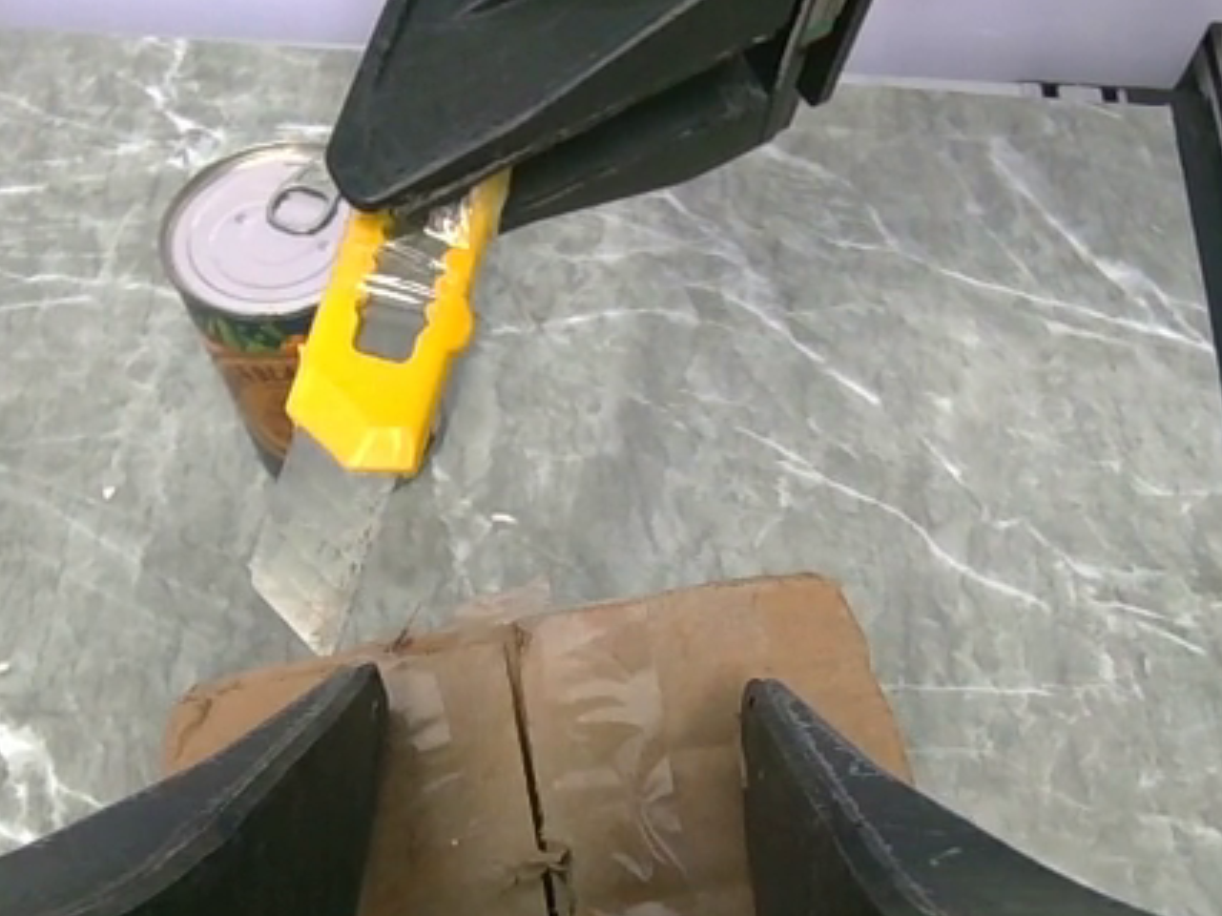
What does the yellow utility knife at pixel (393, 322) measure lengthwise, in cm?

It measures roughly 4.4 cm.

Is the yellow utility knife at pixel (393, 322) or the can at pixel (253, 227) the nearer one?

I'd say the yellow utility knife.

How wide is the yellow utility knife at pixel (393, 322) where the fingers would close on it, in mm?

Approximately 24 mm.

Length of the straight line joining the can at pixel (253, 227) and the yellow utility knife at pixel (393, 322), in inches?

Looks like 8.0 in.

